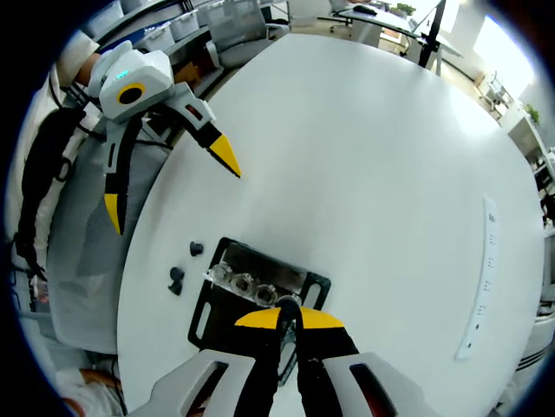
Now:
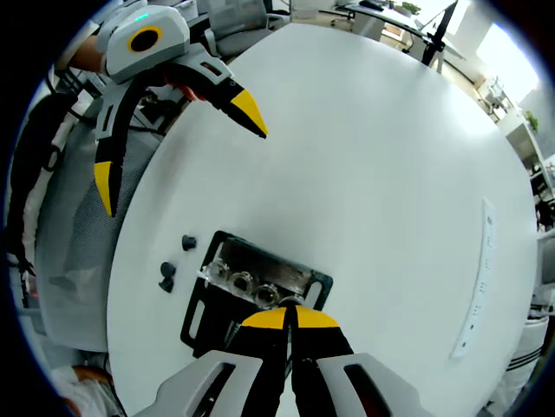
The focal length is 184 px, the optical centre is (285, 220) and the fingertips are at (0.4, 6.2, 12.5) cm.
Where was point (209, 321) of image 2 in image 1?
[214, 321]
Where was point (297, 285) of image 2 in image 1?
[294, 285]
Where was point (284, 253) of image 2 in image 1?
[284, 256]
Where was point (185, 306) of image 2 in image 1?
[192, 307]
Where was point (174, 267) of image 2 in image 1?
[182, 272]
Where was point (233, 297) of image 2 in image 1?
[236, 297]
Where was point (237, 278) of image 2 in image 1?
[238, 279]
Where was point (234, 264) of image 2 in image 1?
[237, 267]
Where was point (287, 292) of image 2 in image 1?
[285, 292]
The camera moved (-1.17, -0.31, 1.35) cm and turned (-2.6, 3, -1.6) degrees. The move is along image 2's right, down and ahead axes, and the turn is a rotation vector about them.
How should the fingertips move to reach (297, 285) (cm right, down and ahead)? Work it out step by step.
In image 1: (294, 285)
Lens distortion: small
With the camera's turn undone = (294, 285) rotated by (2.6, -3, 1.6) degrees = (283, 276)
Shift in x = 283 − 297 = -14 px
Pixels from centre = 283 − 285 = -2 px
Depth = (focal length × move right − pixels from centre × move ahead) ÷ shift = (184 × (-1.17) − (-2) × 1.35) ÷ (-14) = (-215.28 − (-2.7)) ÷ (-14) = -212.58 ÷ (-14) = 15.2 cm
Right of the camera ≈ 1.0 cm
Down from the camera ≈ 5.6 cm
Offset = (right, down, depth) − fingertips = (1.0, 5.6, 15.2) − (0.4, 6.2, 12.5) = (0.6, -0.6, 2.7) cm
Would the fingertips close on that exact spot? no
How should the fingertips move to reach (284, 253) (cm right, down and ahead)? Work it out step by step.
In image 1: (284, 256)
Lens distortion: small
With the camera's turn undone = (284, 256) rotated by (2.6, -3, 1.6) degrees = (274, 247)
Shift in x = 274 − 284 = -10 px
Pixels from centre = 274 − 285 = -11 px
Depth = (focal length × move right − pixels from centre × move ahead) ÷ shift = (184 × (-1.17) − (-11) × 1.35) ÷ (-10) = (-215.28 − (-14.85)) ÷ (-10) = -200.43 ÷ (-10) = 20.0 cm
Right of the camera = (x − centre x) × depth ÷ focal length = (284 − 285) × 20.0 ÷ 184 = -0.1 cm
Down from the camera = (y − centre y) × depth ÷ focal length = (253 − 220) × 20.0 ÷ 184 = 3.6 cm
Offset = (right, down, depth) − fingertips = (-0.1, 3.6, 20.0) − (0.4, 6.2, 12.5) = (-0.5, -2.6, 7.5) cm
Would the fingertips close on that exact spot? no
